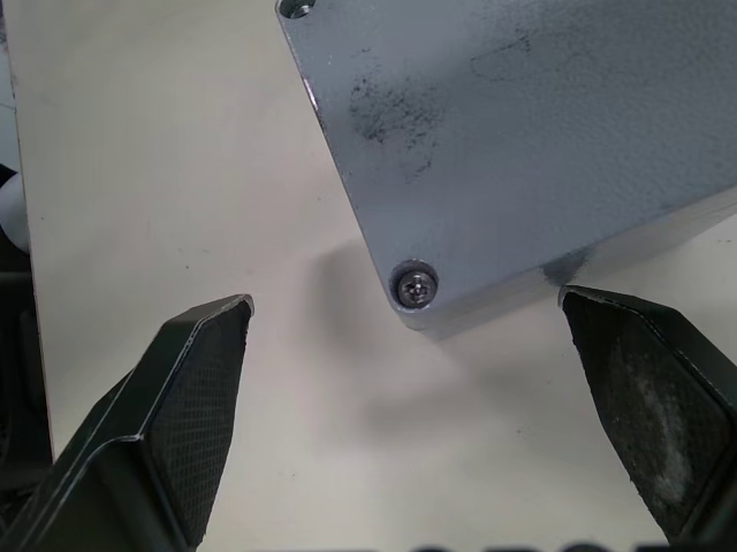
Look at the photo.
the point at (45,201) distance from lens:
168 mm
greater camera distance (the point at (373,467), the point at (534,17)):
the point at (373,467)
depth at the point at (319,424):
123 mm
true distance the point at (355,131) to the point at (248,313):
47 mm
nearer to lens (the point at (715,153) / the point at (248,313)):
the point at (715,153)
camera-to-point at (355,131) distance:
83 mm
